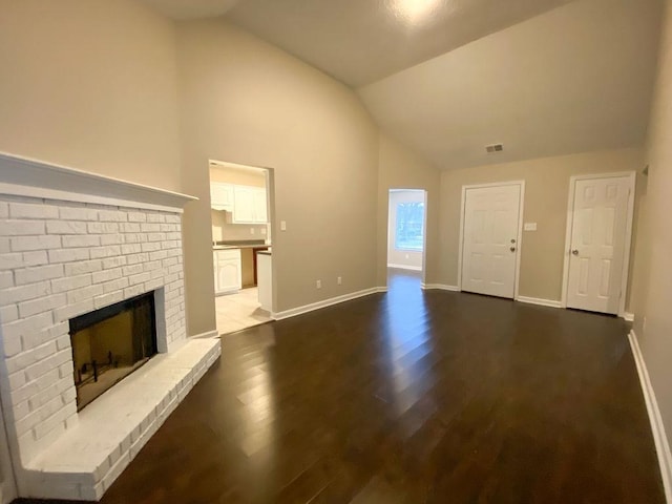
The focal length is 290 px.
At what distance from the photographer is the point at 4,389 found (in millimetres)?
1248

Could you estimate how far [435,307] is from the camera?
441 centimetres

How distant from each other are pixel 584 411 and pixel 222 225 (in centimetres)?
564

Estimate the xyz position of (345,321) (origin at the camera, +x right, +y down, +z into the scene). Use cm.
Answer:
(13, 91, 373)

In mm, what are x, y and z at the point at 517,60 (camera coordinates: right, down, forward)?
(2031, -2149, 3215)

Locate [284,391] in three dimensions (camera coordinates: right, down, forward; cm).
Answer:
(-40, 106, 218)

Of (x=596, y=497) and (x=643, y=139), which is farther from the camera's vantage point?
(x=643, y=139)

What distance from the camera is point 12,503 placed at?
128 cm

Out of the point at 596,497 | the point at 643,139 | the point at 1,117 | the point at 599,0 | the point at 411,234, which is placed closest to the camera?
the point at 596,497

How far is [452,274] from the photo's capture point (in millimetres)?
5570

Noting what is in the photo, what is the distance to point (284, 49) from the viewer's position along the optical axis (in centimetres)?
354

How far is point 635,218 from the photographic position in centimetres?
380

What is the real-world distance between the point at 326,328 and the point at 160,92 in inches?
116

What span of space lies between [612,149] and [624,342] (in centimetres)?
262

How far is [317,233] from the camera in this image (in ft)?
13.8

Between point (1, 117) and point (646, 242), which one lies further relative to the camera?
point (646, 242)

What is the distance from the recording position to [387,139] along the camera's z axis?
5129mm

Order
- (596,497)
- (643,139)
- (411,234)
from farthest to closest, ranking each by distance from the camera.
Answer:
(411,234) > (643,139) > (596,497)

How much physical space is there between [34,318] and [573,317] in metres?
5.38

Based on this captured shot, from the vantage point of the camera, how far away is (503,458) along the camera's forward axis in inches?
60.7

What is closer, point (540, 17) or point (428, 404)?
point (428, 404)

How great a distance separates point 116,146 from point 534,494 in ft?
11.1

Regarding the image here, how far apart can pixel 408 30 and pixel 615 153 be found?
333 centimetres
